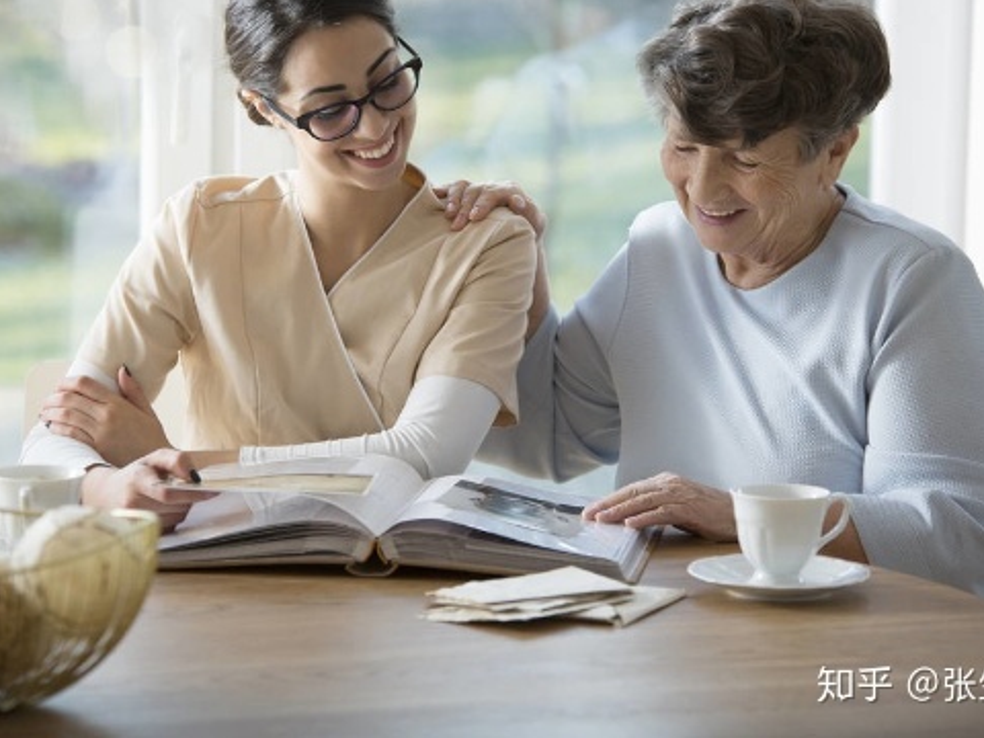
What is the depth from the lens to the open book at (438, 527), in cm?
238.1
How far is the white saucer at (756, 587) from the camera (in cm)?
231.6
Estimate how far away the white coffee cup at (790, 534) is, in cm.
228.9
